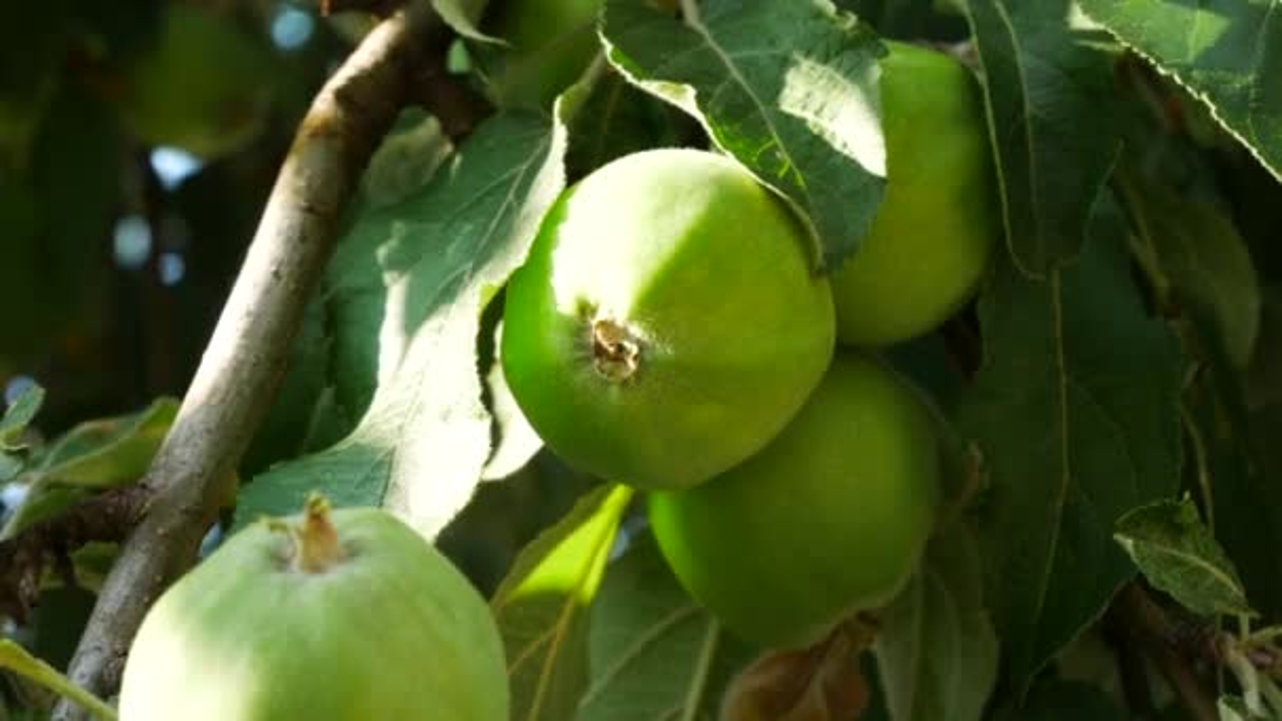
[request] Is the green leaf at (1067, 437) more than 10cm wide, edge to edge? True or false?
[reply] false
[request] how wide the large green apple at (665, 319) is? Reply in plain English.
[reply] I'd put it at 6.1cm.
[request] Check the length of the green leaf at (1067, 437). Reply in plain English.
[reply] It measures roughly 10.2cm.
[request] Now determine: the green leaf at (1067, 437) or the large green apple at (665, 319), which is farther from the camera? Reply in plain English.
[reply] It would be the green leaf.
